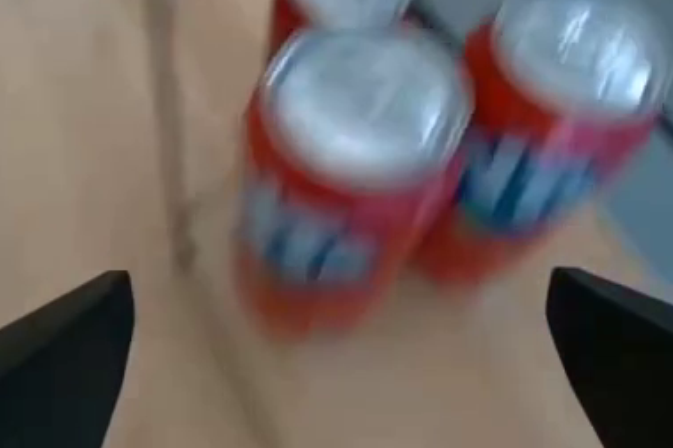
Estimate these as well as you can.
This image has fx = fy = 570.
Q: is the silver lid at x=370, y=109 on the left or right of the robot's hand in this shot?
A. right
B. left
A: A. right
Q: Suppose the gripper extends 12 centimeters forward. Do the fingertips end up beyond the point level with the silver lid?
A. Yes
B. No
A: A. Yes
